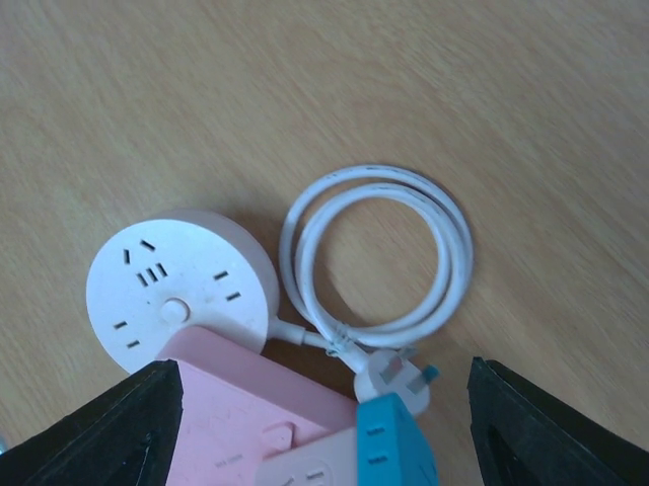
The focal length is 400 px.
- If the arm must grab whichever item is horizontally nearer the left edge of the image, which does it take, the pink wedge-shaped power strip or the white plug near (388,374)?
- the pink wedge-shaped power strip
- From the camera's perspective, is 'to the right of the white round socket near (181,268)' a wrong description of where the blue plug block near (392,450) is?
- no
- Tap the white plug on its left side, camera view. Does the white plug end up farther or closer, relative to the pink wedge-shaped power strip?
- farther
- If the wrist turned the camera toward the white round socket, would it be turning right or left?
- left
